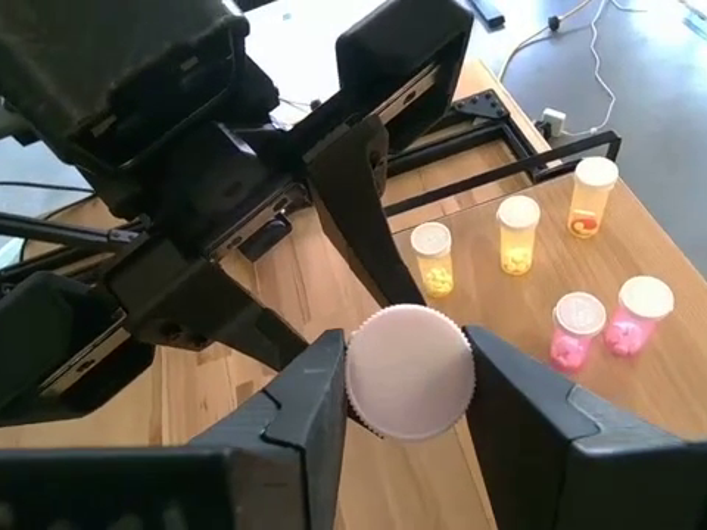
Q: Estimate the distance from the camera to the pink bottles at pixel [600, 324].
A: 258 millimetres
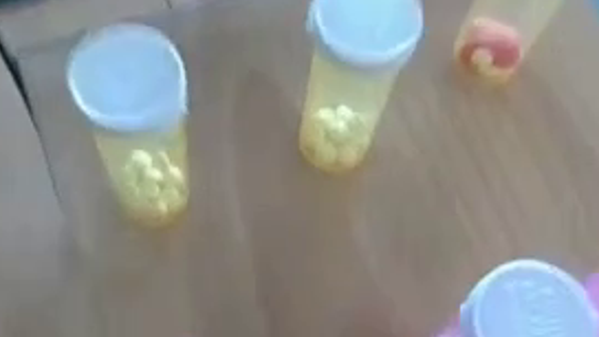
Q: Estimate the distance from the camera to point [551, 230].
A: 222 millimetres
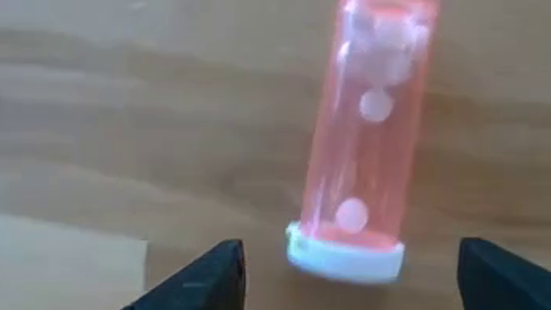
Q: Estimate the distance from the camera to the red-orange bottle at pixel [360, 132].
A: 127 millimetres
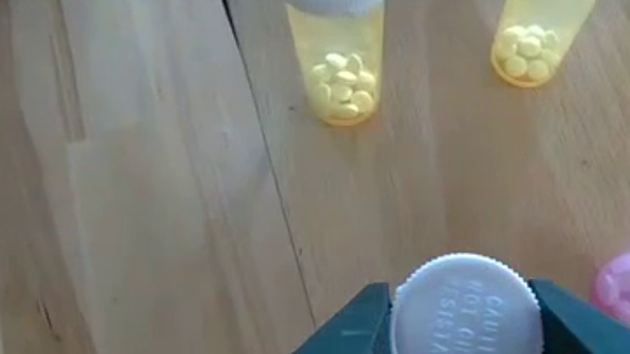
Q: Estimate the distance from the camera to the white-capped bottle at pixel [466, 333].
A: 89 millimetres
